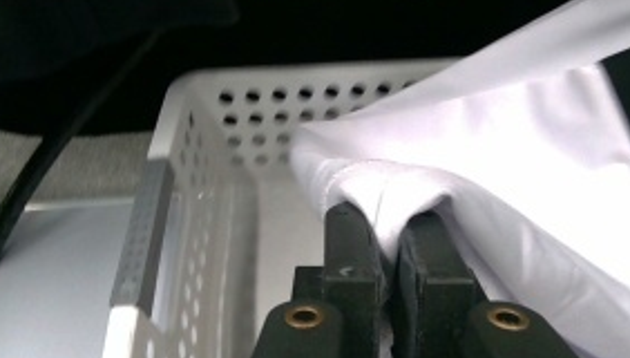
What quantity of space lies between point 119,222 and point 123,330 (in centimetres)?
15.1

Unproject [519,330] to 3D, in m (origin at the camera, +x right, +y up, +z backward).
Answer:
(0.028, -0.021, -0.065)

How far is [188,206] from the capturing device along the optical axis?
0.248m

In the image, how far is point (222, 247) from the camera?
28.3 cm

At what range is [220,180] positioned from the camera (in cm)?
30.0

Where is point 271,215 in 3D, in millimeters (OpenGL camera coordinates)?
(-26, -23, -299)

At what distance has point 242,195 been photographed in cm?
30.9

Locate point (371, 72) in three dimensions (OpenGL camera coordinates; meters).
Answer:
(0.033, 0.060, -0.278)

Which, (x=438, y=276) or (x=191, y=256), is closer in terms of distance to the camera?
(x=438, y=276)

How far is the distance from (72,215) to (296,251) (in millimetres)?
148

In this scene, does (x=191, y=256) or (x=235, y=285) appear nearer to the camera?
(x=191, y=256)

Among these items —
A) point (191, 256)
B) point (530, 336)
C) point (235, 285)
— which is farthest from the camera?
point (235, 285)

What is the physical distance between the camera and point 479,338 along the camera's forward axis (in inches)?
2.51

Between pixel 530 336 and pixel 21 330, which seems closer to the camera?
pixel 530 336

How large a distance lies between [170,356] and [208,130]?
0.134 meters

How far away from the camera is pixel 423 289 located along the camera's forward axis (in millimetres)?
72

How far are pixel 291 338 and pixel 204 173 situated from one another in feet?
0.734

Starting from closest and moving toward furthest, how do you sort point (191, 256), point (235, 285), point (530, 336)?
point (530, 336)
point (191, 256)
point (235, 285)

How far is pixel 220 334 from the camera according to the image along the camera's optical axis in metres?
0.251

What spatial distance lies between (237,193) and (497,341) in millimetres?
258

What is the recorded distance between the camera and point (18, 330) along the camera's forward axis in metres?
0.261

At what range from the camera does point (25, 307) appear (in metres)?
0.271

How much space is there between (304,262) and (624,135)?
17.0cm
